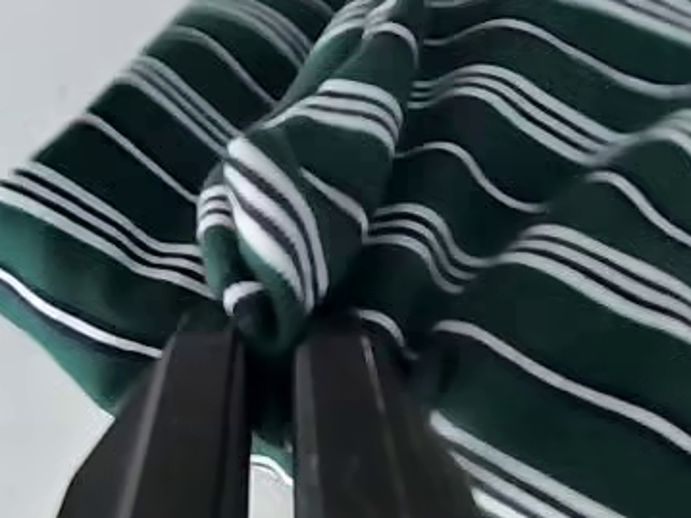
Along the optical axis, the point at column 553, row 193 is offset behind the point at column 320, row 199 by 4.0 cm.
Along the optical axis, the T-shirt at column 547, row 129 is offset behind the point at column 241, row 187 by 5.6 cm.
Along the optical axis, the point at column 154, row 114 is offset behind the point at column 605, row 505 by 3.3 cm.
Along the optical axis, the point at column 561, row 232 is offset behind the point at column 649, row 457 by 2.4 cm.
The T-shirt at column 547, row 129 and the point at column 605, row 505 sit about 8.0 cm from each other.
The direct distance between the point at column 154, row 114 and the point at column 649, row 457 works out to 11.2 cm.
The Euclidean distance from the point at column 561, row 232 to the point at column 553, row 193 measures 1.2 cm.
